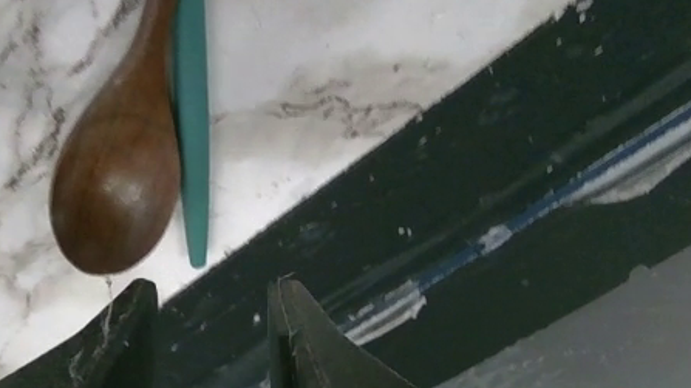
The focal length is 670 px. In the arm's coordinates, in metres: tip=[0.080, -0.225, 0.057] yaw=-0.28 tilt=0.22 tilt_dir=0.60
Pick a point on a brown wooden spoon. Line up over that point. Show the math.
Brown wooden spoon: pixel (118, 163)
Going straight down, the gripper lands at: (198, 177)
Offset right in the picture ≈ -0.020 m
Offset up in the picture ≈ 0.014 m
Picture right, in the arm's axes = (cos(yaw), sin(yaw)) = (cos(-0.28), sin(-0.28)) = (0.961, -0.276)
Picture up, in the arm's axes = (-sin(yaw), cos(yaw)) = (0.276, 0.961)
Move = offset right * picture right + offset up * picture up = -0.020 * (0.961, -0.276) + 0.014 * (0.276, 0.961) = (-0.015, 0.019) m
Target = tip + move = (0.080, -0.225) + (-0.015, 0.019) = (0.065, -0.206) m
Distance to move = sqrt((-0.015)^2 + 0.019^2) = 0.024 m
Lined up already (within 0.02 m)? 0.024 >= 0.02, so no
